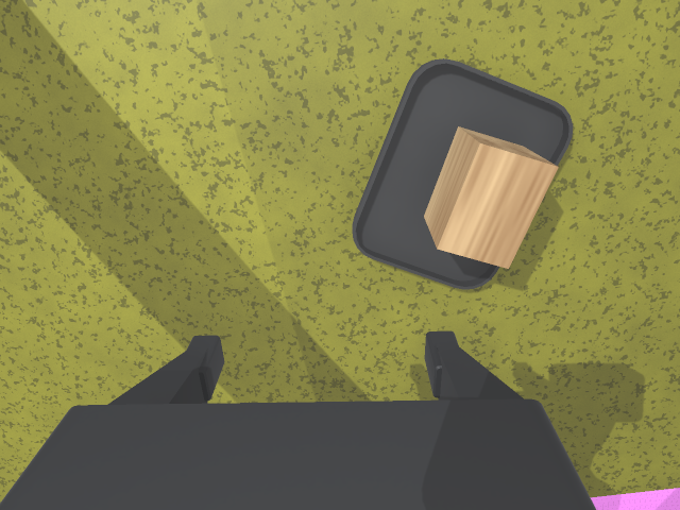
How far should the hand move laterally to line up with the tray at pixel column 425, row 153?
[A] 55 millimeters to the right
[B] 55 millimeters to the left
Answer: [A]
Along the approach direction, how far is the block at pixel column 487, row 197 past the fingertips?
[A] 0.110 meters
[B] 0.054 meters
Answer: [A]
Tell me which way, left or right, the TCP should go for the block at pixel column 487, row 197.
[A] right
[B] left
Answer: [A]
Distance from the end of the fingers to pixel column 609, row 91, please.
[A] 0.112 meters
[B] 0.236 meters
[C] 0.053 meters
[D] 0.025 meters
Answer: [B]
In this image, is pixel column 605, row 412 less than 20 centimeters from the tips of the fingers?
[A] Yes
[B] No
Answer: [B]
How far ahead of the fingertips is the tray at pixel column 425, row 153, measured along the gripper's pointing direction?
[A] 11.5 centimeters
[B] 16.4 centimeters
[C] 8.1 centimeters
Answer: [B]
